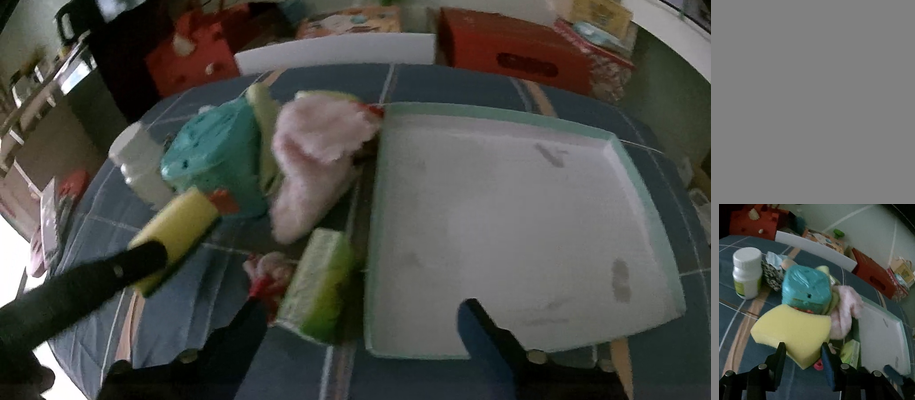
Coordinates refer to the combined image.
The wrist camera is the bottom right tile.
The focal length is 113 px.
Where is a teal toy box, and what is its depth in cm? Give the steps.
Position in the image: (806, 287)
Opposite edges: (782, 282), (831, 296)
Size in pixels = √((831 − 782)² + (296 − 282)²) = 51 px
Actual size ≈ 8.1 cm
Distance = focal length × actual size ÷ size in pixels = 113 × 8.1 ÷ 51 = 17.9 cm
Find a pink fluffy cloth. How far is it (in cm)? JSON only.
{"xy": [845, 315], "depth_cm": 19.7}
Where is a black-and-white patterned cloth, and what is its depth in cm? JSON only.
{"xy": [771, 276], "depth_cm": 20.8}
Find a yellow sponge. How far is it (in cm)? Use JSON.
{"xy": [791, 330], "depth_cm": 13.3}
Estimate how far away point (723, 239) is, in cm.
31.4
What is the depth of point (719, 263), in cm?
23.5
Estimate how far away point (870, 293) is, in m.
0.404
